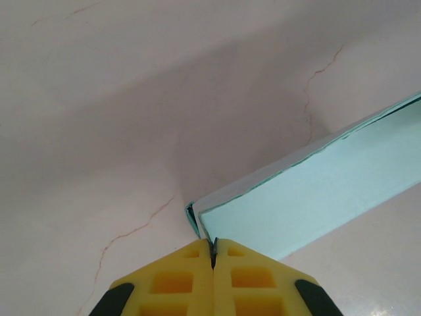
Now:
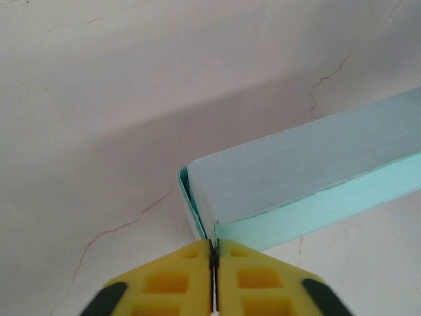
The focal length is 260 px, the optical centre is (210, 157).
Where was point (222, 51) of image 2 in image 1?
[216, 44]
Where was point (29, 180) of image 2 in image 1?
[39, 191]
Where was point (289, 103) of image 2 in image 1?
[283, 100]
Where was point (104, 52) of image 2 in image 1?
[94, 50]
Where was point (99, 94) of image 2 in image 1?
[95, 98]
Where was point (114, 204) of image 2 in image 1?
[124, 210]
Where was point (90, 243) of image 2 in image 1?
[106, 248]
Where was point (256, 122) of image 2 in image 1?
[252, 123]
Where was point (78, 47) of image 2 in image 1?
[66, 44]
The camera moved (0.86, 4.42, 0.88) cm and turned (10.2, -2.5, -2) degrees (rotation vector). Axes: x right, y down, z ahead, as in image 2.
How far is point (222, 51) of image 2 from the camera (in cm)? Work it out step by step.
Match in image 1: (216, 44)
Lens distortion: small
Corrected for the turn = (216, 44) rotated by (-10.2, 2.5, 2) degrees = (230, 96)
Disparity in y = 96 - 51 = 45 px
Pixels from centre = 96 - 157 = -61 px
Depth = (focal length * move down - pixels from centre * move ahead) / disparity = (260 * 4.42 - (-61) * 0.88) / 45 = (1149.2 - (-53.68)) / 45 = 1202.88 / 45 = 26.7 cm
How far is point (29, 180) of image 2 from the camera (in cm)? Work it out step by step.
Match in image 1: (39, 191)
Lens distortion: small
Corrected for the turn = (39, 191) rotated by (-10.2, 2.5, 2) degrees = (47, 232)
Disparity in y = 232 - 180 = 52 px
Pixels from centre = 232 - 157 = 75 px
Depth = (focal length * move down - pixels from centre * move ahead) / disparity = (260 * 4.42 - 75 * 0.88) / 52 = (1149.2 - 66) / 52 = 1083.2 / 52 = 20.8 cm
